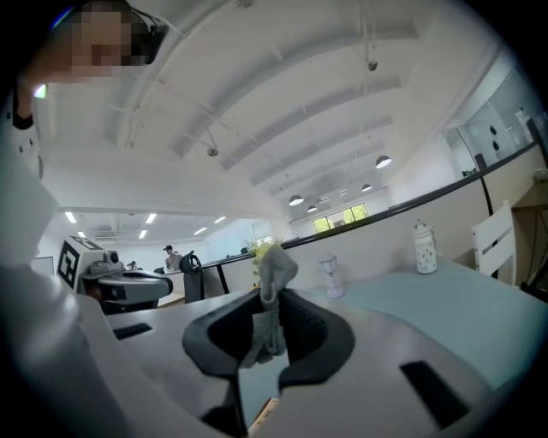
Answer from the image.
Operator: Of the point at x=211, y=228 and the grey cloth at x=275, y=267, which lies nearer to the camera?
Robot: the grey cloth at x=275, y=267
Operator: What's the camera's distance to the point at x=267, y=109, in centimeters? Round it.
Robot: around 218 cm
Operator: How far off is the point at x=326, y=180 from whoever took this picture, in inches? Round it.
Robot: around 213 in
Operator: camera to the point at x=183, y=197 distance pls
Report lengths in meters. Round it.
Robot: around 2.50 m
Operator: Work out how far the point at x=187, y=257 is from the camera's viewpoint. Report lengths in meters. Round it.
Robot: around 0.85 m
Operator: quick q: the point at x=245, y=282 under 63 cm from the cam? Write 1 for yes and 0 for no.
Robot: 0
